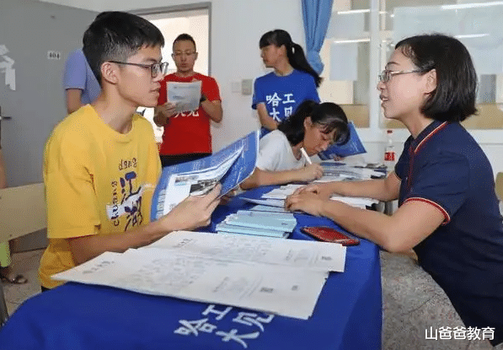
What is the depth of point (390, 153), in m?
3.24
